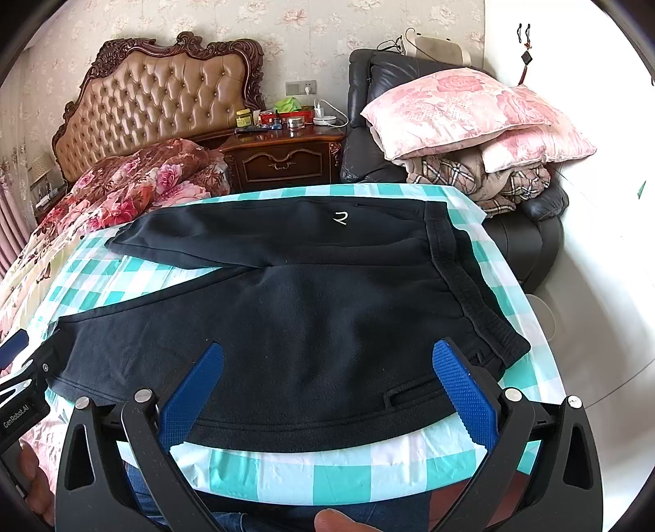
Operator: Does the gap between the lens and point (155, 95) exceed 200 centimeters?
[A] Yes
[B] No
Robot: B
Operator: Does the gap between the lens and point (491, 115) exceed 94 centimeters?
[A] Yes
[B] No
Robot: B
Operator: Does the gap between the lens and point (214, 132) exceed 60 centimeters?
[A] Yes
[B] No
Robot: A
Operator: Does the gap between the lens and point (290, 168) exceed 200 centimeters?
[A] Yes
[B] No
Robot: B
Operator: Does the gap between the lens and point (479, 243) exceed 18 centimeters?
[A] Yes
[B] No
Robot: A
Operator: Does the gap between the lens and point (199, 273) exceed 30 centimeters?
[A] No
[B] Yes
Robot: B
